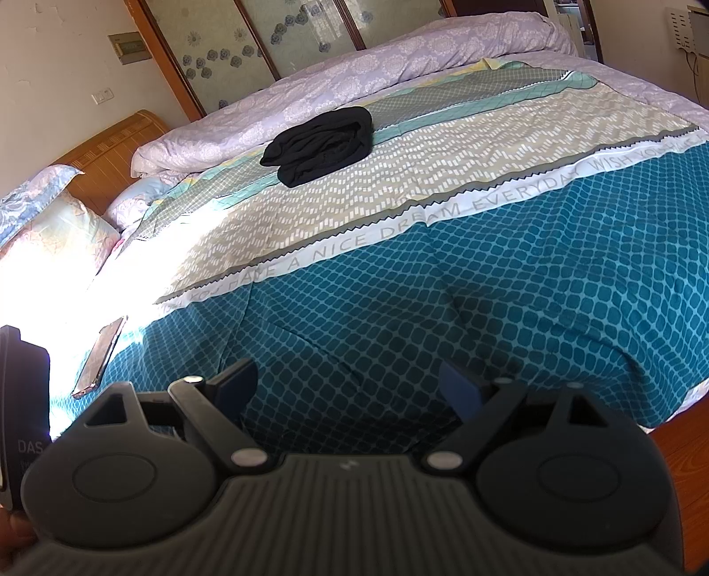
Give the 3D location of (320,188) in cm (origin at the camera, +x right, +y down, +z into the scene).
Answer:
(-4.7, -15.5, 52.1)

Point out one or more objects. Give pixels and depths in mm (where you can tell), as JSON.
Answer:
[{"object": "pants", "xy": [321, 146], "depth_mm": 547}, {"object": "wooden headboard", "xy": [111, 150], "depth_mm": 1276}, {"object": "lilac duvet", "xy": [399, 58], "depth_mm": 932}, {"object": "floral pillow", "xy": [58, 231]}]

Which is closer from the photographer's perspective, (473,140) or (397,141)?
(473,140)

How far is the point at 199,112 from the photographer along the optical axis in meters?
2.071

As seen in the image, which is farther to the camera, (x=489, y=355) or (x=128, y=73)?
(x=128, y=73)

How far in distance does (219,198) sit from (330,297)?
0.557 metres

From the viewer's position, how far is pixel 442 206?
0.340 meters

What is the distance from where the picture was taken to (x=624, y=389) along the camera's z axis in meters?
0.141

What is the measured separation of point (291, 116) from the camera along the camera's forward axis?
1.044 metres

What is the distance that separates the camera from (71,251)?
0.752m

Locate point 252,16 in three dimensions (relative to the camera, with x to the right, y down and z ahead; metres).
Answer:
(-0.652, -1.814, 1.628)

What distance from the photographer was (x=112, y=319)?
50.6 cm

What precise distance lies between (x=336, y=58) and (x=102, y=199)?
1267mm

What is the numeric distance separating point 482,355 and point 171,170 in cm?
139.9

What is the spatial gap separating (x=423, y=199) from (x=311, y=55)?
2089 mm

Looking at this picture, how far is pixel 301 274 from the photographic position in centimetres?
34.9

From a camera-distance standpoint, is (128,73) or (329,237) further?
(128,73)

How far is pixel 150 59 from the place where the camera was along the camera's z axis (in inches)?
65.90
